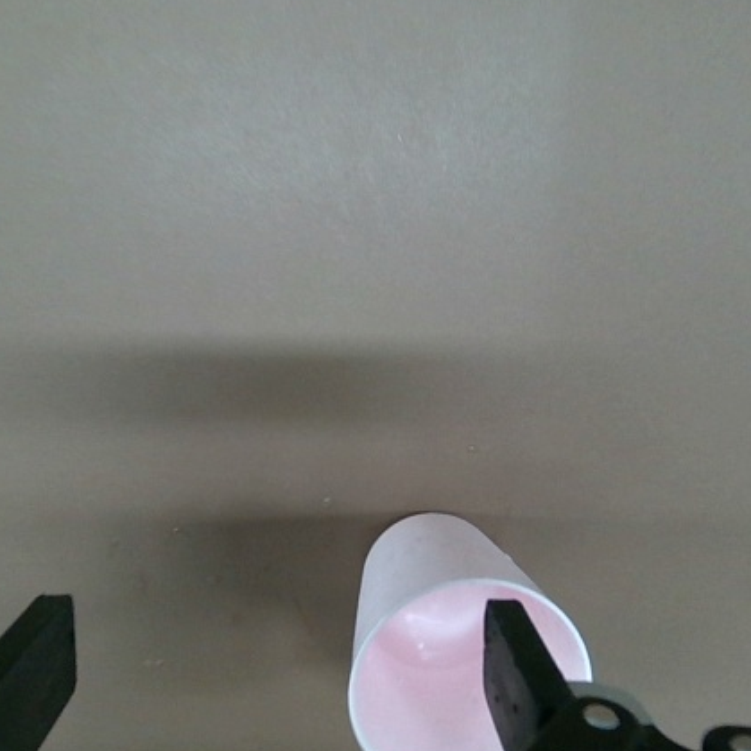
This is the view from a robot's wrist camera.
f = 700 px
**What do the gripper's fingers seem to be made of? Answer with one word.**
Plastic

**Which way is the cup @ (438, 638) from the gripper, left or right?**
Right.

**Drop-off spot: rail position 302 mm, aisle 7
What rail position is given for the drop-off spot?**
The rail position given is 302 mm.

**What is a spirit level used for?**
A spirit level is used to check whether a surface is level or upright.

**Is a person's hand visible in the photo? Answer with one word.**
No

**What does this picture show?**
A cup that is white outside and pink inside sits by a black gripper finger, against a plain greyish-brown background.

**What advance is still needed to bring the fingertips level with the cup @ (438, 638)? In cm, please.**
Approx. 12.0 cm.

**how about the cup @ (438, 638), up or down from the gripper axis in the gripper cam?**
Down.

